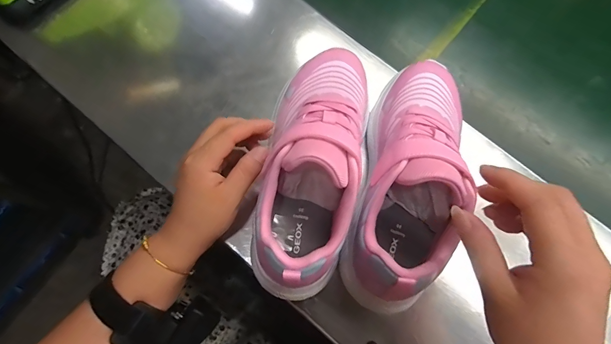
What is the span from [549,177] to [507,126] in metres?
0.074

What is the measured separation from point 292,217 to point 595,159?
0.370 m

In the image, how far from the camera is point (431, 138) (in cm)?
27.8

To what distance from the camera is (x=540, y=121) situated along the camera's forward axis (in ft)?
1.356

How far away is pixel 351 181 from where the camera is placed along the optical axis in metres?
0.259

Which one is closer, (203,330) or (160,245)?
(160,245)

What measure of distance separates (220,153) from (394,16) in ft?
3.285

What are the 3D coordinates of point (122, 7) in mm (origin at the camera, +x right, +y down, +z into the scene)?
(-247, -222, 476)

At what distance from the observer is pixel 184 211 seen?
277 millimetres

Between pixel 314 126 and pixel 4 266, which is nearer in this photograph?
pixel 314 126

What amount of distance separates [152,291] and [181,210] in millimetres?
71

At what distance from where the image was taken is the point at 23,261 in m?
0.924

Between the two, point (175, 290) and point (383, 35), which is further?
point (383, 35)

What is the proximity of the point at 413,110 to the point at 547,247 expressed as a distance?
16.2cm

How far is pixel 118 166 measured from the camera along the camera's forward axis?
3.573 feet

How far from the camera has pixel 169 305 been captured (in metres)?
0.303

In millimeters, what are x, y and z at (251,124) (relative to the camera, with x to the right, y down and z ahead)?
(-46, -40, 295)

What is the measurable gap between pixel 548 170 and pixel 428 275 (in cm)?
25.8

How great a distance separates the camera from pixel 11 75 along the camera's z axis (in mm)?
1083

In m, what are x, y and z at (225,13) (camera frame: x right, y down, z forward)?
(-0.095, -0.188, 0.415)

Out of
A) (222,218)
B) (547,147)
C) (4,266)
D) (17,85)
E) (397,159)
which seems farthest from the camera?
(17,85)

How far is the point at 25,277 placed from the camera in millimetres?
932

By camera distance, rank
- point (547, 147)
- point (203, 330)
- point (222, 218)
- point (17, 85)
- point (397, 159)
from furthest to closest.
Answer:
point (17, 85), point (547, 147), point (203, 330), point (222, 218), point (397, 159)
